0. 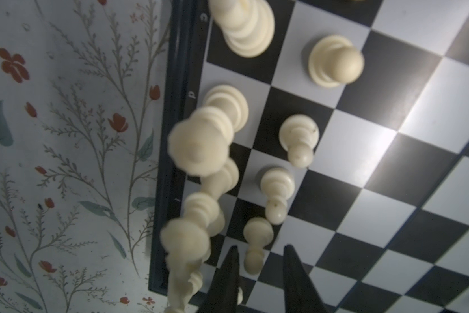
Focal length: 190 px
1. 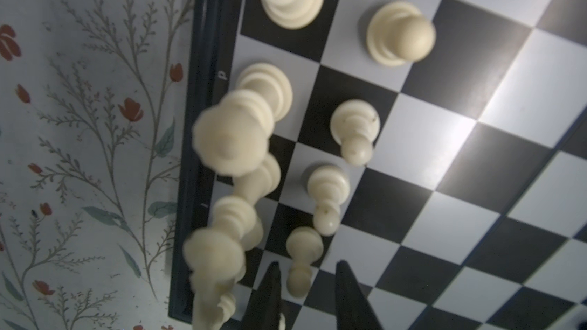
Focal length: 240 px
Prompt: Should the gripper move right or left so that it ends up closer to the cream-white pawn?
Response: Right.

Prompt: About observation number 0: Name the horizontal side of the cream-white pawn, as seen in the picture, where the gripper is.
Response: Left.

